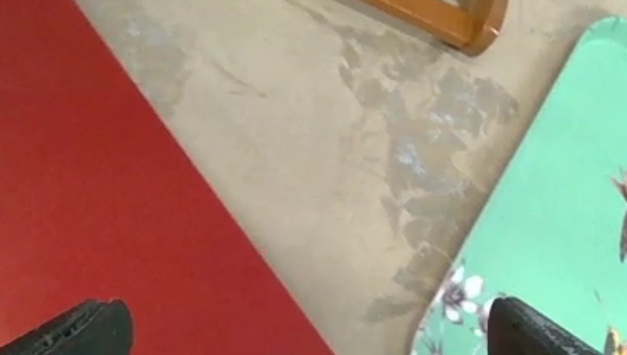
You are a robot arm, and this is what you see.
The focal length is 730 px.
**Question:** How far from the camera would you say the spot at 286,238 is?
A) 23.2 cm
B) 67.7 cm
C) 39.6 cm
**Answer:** C

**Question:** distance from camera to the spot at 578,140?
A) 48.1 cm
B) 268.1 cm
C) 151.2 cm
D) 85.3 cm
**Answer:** A

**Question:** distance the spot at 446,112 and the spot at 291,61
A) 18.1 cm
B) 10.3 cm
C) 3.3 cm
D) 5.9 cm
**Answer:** B

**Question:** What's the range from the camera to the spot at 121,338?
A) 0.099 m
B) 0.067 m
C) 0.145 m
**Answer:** C

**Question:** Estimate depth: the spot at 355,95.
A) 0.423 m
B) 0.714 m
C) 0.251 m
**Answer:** A

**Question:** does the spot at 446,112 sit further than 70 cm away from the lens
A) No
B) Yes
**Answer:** A

